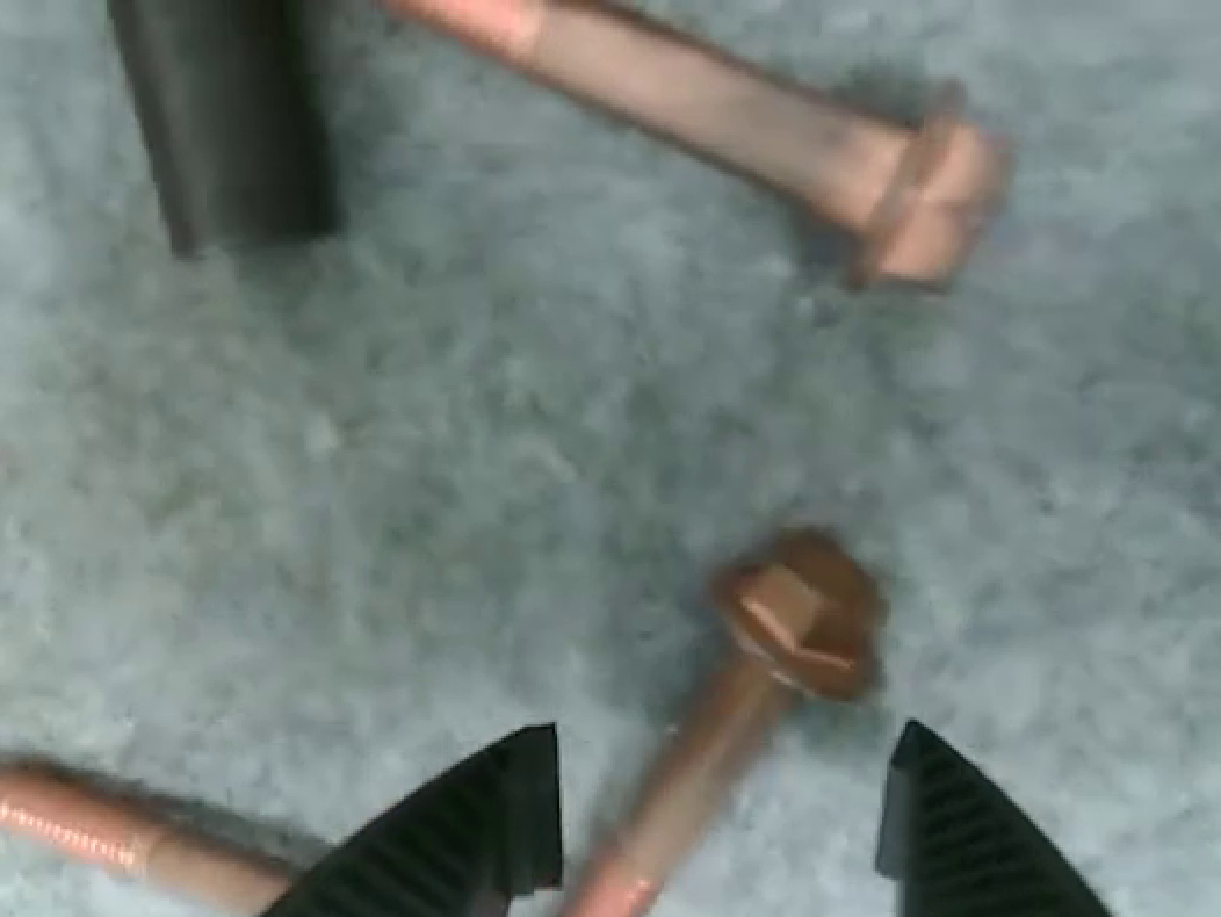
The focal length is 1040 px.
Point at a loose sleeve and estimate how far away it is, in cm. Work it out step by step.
Position in the image: (221, 119)
Edge pixels: (142, 136), (316, 96)
Size in the image = sqrt((316 - 142)^2 + (136 - 96)^2) = 179 px
Actual size: about 1.8 cm
Depth = focal length * actual size / size in the image = 1040 * 1.8 / 179 = 10.5 cm
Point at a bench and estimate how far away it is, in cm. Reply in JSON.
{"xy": [1185, 465], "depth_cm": 11.3}
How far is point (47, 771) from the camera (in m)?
0.157
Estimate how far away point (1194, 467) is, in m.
0.113
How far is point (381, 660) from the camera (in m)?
0.140
